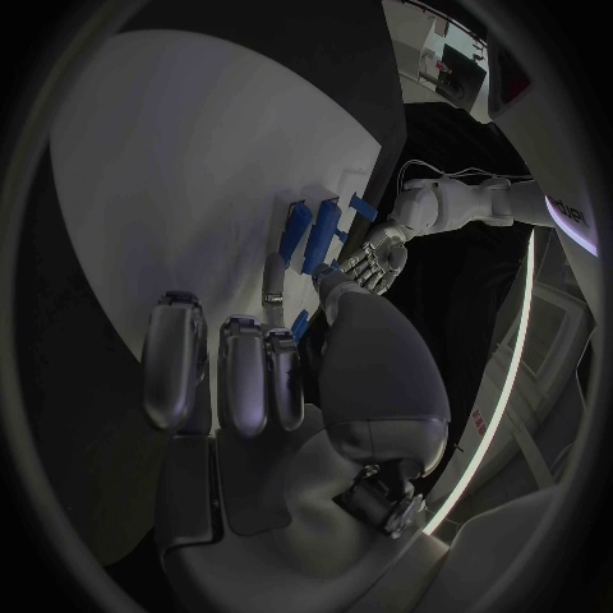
What is the direct line distance between the spot at (266,179) and the spot at (263,190)? Measure in centimetres. Answer in JSON.
Answer:
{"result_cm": 0.6}
Identify the one closer to the camera: the spot at (364,169) or the spot at (190,280). Answer in JSON.
Answer:
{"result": "spot at (190,280)"}
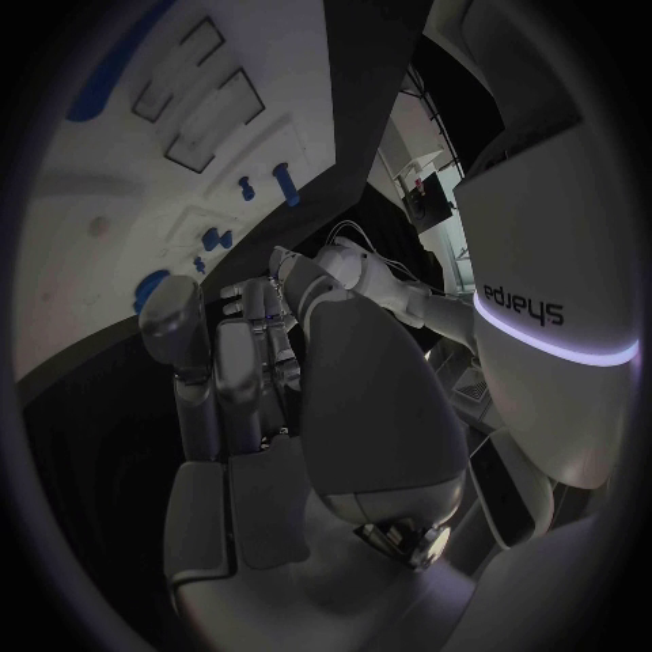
What is the direct line distance between the spot at (469,387) and the spot at (421,299)? Measure in centimetres. Answer in JSON.
Answer:
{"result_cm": 289.9}
Identify the one closer to the camera: the spot at (448,178) or the spot at (185,254). Answer in JSON.
Answer:
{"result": "spot at (185,254)"}
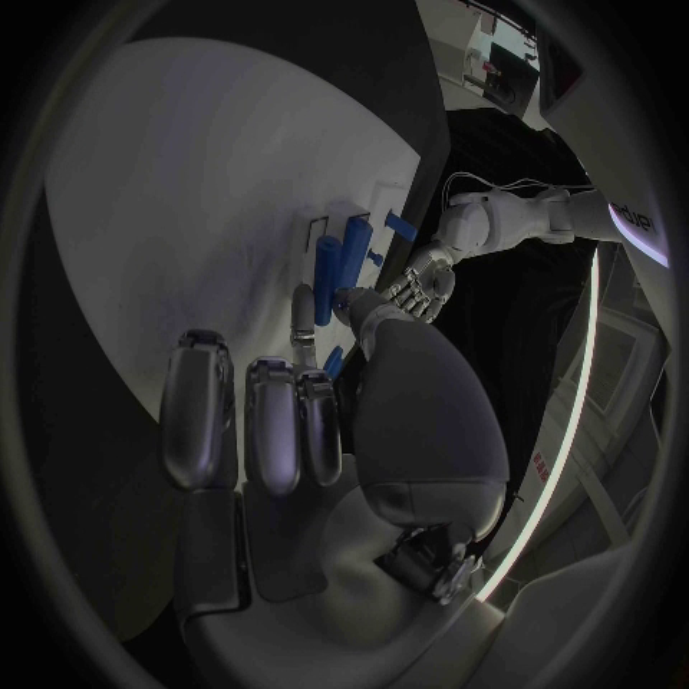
What is the direct line distance between the spot at (174,326) and the spot at (205,282)? Measure in centimetres. Answer in JSON.
Answer:
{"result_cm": 2.3}
Identify the one closer to the camera: the spot at (398,147) or the spot at (174,326). Answer in JSON.
Answer:
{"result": "spot at (174,326)"}
